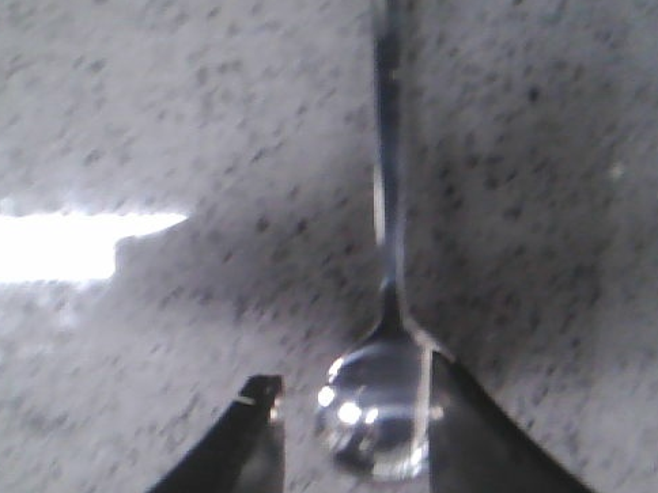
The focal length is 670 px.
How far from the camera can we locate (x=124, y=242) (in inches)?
6.06

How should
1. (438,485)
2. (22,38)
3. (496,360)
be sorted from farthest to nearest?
1. (496,360)
2. (22,38)
3. (438,485)

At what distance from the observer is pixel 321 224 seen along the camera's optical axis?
0.155 metres

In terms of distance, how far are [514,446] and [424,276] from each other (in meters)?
0.076

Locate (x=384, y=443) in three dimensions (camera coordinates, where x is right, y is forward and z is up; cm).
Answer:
(1.4, 17.0, -5.0)

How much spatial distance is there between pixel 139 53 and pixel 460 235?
0.082 meters

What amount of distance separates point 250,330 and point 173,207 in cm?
3.4

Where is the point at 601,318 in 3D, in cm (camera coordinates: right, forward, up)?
(6.7, 16.5, -1.8)

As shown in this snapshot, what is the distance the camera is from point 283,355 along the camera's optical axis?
16.3 cm

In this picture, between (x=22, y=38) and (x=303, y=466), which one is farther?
(x=303, y=466)

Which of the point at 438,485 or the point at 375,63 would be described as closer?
the point at 438,485

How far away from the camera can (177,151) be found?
0.150 m

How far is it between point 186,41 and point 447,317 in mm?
87

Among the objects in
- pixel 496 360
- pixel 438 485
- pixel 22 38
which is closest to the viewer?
pixel 438 485

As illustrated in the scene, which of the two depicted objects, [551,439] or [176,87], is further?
[551,439]

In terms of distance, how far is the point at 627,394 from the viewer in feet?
0.559

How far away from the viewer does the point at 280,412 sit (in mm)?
106

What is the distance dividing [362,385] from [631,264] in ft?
0.236

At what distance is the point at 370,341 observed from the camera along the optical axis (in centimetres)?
16.2

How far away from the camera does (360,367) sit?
16.4 centimetres

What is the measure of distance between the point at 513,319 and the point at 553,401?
2.5cm

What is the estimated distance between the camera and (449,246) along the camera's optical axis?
0.158 meters

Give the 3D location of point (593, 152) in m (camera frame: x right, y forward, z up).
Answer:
(0.061, 0.154, 0.022)
